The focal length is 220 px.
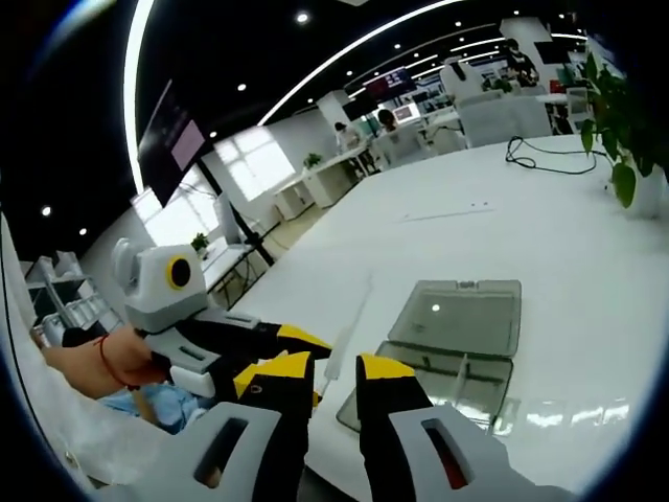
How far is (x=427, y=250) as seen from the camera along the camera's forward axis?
0.428 meters

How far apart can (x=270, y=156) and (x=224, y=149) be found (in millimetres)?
1267

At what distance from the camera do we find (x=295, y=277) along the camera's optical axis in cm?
64.4

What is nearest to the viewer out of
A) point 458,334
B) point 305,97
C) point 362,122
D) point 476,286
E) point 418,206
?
point 458,334

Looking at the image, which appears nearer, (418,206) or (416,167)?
(418,206)

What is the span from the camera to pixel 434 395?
0.199 m

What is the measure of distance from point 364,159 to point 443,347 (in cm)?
415.8

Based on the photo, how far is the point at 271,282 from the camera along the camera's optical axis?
2.318 ft

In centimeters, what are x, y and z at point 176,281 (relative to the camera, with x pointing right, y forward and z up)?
(-12.4, 14.0, -2.0)

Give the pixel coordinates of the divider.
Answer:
(337, 359)

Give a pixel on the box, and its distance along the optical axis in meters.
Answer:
[455, 345], 0.213 meters

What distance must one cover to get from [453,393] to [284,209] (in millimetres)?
5150

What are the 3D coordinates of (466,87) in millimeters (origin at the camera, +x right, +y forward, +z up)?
(1227, 1328, 1575)

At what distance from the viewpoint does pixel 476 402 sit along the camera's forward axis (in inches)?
6.38

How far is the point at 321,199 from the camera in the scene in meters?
4.173

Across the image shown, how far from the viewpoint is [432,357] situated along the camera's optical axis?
0.714ft

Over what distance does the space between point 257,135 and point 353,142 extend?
2838mm

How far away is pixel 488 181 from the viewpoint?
503mm

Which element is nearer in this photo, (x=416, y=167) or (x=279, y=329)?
(x=279, y=329)
